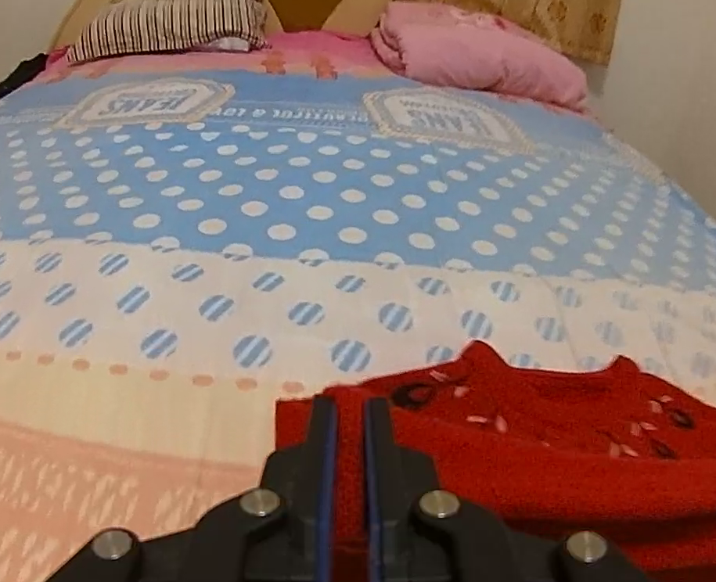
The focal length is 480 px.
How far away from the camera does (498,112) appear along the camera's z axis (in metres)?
0.977

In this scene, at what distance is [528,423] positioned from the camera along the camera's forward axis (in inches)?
12.75

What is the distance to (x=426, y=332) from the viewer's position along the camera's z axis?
394 mm

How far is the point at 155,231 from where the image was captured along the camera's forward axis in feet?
1.523

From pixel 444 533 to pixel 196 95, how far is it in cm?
95.4

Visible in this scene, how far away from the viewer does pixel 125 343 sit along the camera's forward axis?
1.115ft

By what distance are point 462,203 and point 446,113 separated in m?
0.394

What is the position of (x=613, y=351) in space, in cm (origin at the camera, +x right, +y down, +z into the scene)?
(24.0, 5.7, 40.3)

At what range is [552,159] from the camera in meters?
0.786

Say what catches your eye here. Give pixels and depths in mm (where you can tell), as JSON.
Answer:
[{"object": "bed", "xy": [127, 458], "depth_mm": 267}, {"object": "striped pillow", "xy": [175, 24], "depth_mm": 1150}, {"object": "small red knitted sweater", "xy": [635, 505]}, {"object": "folded pink blanket", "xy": [480, 55], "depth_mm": 1074}]

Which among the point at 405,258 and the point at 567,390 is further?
the point at 405,258

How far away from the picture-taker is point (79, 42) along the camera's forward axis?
1113 millimetres

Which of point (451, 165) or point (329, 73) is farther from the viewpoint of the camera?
point (329, 73)

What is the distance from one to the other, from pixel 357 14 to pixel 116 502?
1.577m

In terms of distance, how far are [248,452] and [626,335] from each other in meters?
0.365

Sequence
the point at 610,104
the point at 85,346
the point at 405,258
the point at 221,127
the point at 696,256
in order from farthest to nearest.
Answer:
the point at 610,104, the point at 221,127, the point at 696,256, the point at 405,258, the point at 85,346

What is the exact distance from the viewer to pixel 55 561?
203mm

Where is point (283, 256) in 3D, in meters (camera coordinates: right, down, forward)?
(-0.072, -0.034, 0.458)
